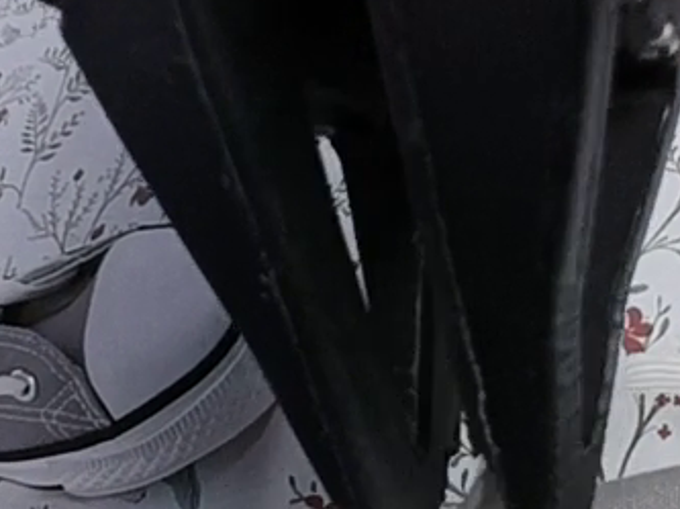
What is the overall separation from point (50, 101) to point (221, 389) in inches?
10.01

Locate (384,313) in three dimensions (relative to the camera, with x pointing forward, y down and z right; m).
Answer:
(0.097, 0.008, 0.006)

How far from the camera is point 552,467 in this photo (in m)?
0.066

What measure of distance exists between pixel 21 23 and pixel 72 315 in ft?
1.126

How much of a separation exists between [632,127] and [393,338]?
4.2 cm

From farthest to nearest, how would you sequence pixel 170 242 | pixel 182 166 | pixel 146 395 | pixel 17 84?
pixel 17 84, pixel 170 242, pixel 146 395, pixel 182 166

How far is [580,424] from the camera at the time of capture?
0.230 ft

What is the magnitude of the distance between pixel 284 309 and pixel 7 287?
0.165 meters

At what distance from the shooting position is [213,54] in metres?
0.064

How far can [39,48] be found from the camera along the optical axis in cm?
40.8

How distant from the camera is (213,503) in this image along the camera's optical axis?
7.78 inches

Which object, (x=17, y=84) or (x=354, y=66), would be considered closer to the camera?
(x=354, y=66)

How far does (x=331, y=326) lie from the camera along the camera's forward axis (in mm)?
72

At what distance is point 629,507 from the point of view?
124 mm

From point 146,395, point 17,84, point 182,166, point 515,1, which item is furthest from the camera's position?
point 17,84

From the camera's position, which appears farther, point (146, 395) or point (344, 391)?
point (146, 395)

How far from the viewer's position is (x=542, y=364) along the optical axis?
6.0 centimetres

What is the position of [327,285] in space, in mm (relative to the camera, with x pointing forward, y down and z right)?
(72, 3, -1)

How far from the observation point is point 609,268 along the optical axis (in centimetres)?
7.9

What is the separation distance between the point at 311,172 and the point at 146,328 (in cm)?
12.7

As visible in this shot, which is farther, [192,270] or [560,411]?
[192,270]

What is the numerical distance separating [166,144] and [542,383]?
44mm

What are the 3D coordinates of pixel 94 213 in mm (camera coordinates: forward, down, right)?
(291, -18, -107)
